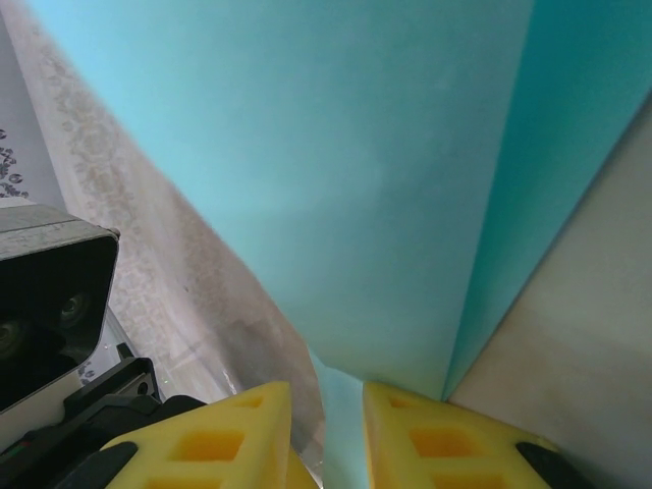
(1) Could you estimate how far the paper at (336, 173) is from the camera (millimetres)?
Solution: 76 mm.
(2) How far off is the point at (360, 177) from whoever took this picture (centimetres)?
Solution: 7.2 cm.
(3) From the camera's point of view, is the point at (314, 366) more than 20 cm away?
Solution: No.
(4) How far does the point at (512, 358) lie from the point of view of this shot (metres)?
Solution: 0.062 m.
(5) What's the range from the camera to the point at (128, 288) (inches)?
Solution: 12.5 in.
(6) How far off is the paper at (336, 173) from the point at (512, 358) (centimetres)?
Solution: 4.4 cm.
